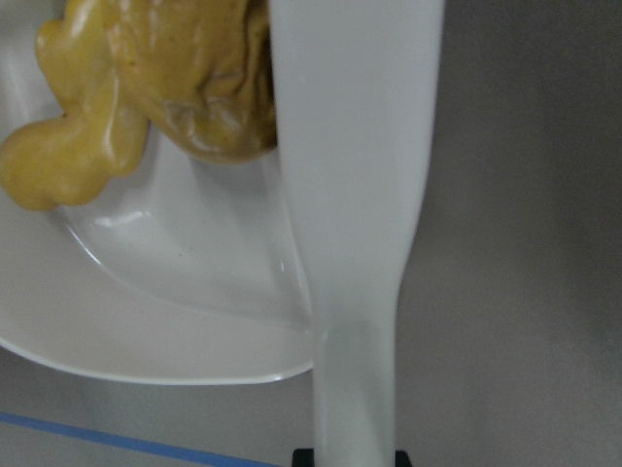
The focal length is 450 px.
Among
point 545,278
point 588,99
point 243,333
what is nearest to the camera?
point 588,99

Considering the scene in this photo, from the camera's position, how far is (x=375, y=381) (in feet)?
0.41

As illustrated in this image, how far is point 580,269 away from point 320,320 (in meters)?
0.10

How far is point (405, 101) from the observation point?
114 mm

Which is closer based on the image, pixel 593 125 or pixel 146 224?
pixel 593 125

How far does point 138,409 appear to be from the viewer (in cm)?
27.8

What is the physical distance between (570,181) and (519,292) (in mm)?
44

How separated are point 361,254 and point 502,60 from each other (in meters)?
0.08

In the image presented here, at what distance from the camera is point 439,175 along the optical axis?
162mm

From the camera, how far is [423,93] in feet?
0.38

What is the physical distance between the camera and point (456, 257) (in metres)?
0.17

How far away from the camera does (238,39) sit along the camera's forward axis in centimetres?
14.0

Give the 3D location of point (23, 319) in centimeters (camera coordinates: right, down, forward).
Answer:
(-12.4, 3.8, 19.2)

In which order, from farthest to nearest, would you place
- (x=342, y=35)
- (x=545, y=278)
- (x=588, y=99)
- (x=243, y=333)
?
(x=243, y=333) → (x=545, y=278) → (x=588, y=99) → (x=342, y=35)

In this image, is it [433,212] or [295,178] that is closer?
[295,178]

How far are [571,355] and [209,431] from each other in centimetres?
19.4

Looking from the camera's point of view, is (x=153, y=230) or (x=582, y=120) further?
(x=153, y=230)

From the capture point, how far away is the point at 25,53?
20.9cm

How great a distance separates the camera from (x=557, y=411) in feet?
0.58

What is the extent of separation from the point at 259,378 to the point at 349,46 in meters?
0.13

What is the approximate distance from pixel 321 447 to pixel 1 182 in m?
0.18

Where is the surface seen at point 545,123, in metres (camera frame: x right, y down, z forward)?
(0.075, -0.035, 0.144)

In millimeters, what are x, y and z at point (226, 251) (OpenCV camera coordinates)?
(-39, 9, 207)
